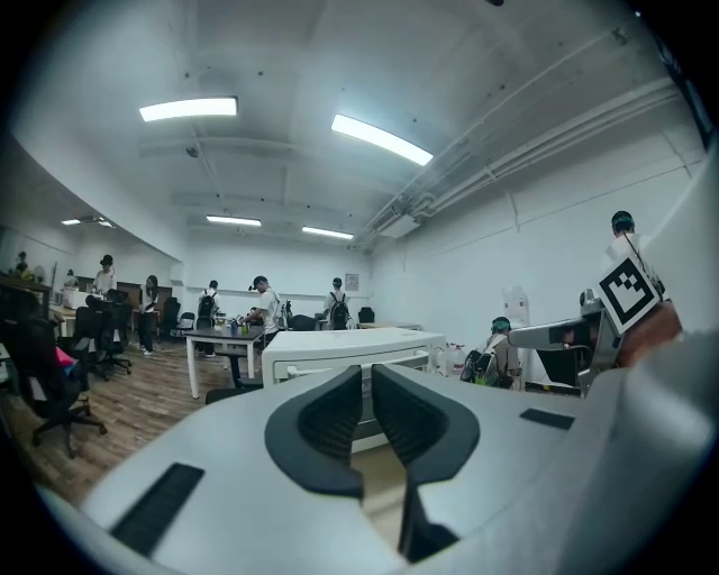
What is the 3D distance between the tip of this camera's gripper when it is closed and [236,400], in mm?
83

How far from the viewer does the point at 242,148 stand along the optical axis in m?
1.852

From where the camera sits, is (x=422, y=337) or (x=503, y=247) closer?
(x=422, y=337)

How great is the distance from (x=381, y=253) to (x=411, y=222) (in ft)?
5.972

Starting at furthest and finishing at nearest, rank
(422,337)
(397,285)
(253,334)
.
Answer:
(397,285) → (253,334) → (422,337)

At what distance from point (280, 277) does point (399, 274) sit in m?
3.121

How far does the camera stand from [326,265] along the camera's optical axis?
4852mm

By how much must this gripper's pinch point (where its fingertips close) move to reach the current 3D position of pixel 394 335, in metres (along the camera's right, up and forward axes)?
(0.082, -0.084, 0.326)

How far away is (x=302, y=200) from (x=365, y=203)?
4.558 ft

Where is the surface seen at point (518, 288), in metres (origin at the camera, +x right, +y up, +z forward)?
(2.008, -0.055, 1.706)

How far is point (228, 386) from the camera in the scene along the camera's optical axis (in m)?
1.662

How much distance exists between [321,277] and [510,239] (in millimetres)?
4338

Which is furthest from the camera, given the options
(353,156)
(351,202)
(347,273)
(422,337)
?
(347,273)

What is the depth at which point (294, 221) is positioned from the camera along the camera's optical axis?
147.91 inches

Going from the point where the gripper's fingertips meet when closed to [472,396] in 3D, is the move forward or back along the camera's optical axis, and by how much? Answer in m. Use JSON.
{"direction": "back", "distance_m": 0.052}

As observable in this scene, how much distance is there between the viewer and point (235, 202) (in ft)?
10.089

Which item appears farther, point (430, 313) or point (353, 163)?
point (430, 313)

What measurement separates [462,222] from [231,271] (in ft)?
17.215

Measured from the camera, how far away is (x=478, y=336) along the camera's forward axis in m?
2.221

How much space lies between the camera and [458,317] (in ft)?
8.492

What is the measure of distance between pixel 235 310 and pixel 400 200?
461.0 centimetres

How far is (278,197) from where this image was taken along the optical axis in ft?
10.466

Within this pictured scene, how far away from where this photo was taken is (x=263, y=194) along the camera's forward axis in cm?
305.3

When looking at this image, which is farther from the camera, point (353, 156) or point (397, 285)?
point (397, 285)

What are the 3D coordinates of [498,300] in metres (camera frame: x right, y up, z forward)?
(1.937, -0.236, 2.010)

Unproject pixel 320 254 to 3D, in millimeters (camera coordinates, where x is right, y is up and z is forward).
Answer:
(-1165, 853, 4788)

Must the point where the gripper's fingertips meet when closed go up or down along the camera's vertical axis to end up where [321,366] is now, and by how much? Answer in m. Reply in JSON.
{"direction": "down", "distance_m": 0.099}
